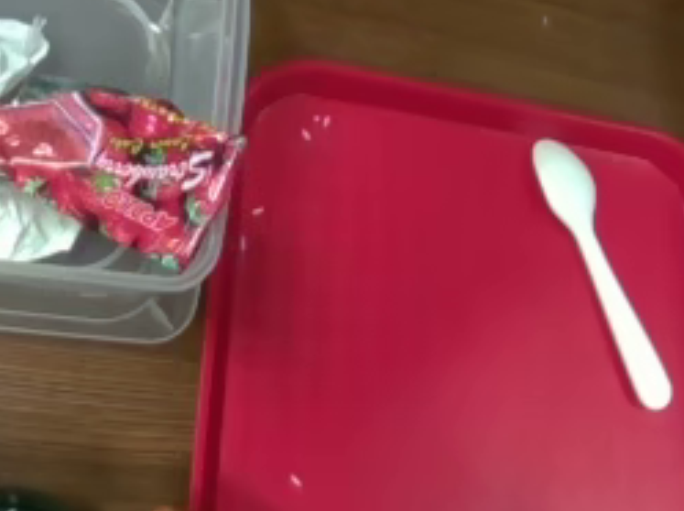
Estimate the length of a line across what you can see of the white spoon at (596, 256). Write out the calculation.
Real size ≈ 15.7 cm
Edges: (550, 140), (657, 408)
Size in the image = sqrt((657 - 550)^2 + (408 - 140)^2) = 289 px
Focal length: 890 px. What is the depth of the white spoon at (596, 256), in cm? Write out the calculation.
Distance = focal length * real size / size in the image = 890 * 15.7 / 289 = 48.3 cm
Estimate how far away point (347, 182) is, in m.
0.464
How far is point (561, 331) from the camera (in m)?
0.480
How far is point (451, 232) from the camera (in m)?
0.475
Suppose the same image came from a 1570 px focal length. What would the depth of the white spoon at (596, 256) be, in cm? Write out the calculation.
Distance = focal length * real size / size in the image = 1570 * 15.7 / 289 = 85.3 cm
